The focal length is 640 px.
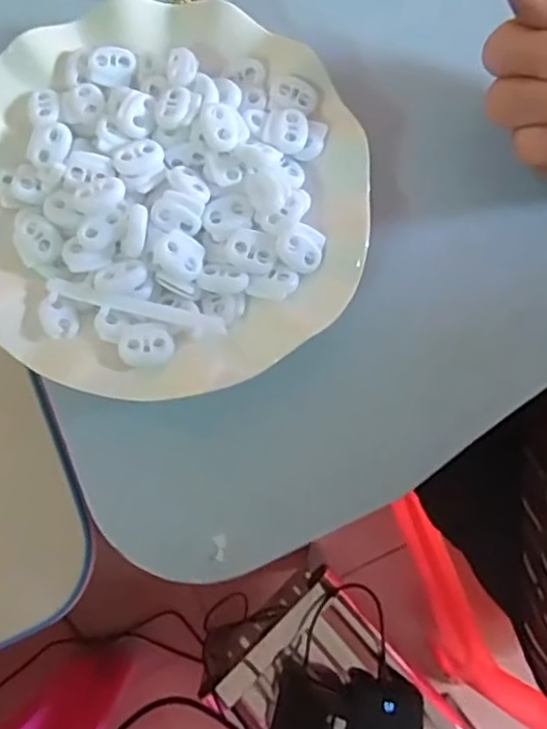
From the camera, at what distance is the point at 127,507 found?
266 mm

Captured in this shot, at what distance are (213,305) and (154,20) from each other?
141 mm

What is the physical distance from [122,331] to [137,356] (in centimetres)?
1.2

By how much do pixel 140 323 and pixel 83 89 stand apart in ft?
0.362

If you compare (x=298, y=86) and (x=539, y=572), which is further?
(x=539, y=572)

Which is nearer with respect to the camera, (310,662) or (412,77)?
(412,77)

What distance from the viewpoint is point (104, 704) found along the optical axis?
0.786 m

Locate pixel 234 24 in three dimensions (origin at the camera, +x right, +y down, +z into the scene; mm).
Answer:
(-18, -158, 275)

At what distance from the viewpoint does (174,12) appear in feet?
0.912

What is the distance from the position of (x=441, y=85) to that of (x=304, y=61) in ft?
0.250

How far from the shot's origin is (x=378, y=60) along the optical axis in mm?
309

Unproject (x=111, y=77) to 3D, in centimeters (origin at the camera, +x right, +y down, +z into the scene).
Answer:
(-7.4, -13.1, 26.9)

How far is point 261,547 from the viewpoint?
0.272m

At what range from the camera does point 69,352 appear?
0.253m

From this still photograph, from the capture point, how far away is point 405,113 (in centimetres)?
30.4

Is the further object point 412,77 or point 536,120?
point 412,77

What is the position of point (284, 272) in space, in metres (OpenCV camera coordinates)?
(0.004, -0.040, 0.266)

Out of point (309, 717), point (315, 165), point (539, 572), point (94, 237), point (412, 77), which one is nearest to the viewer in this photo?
point (94, 237)

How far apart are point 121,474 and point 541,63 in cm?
23.3

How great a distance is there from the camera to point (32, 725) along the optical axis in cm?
72.0

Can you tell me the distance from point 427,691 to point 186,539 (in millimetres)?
636

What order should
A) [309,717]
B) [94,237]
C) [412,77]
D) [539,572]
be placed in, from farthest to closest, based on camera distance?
[309,717] → [539,572] → [412,77] → [94,237]

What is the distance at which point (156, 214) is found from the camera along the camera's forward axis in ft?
0.838
